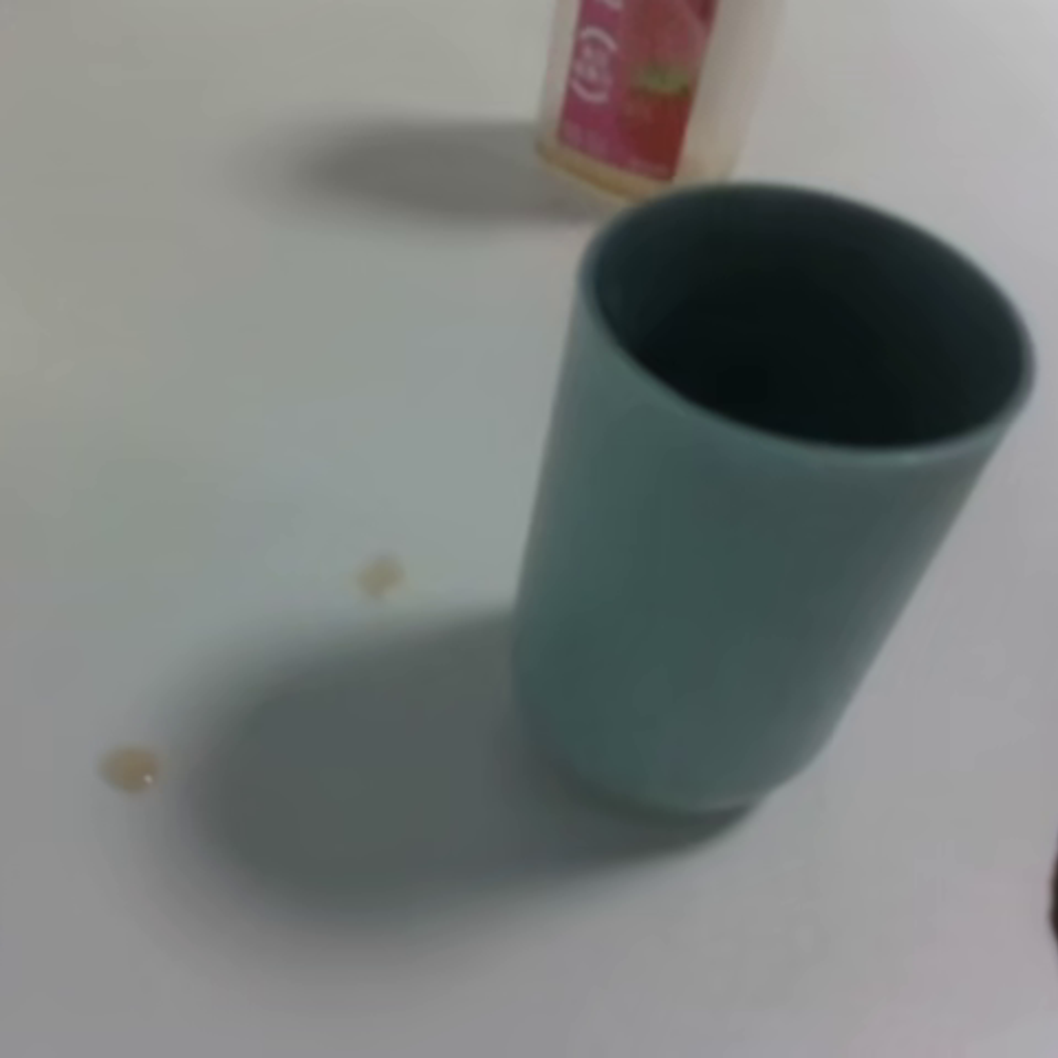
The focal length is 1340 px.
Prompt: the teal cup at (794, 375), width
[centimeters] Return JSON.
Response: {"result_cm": 8}

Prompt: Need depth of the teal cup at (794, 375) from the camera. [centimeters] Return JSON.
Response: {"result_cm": 29}

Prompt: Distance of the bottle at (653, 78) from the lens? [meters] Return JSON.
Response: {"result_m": 0.44}

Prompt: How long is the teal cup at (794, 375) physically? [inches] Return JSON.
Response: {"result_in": 5}

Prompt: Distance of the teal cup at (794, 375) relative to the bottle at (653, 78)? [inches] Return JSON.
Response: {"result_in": 7}

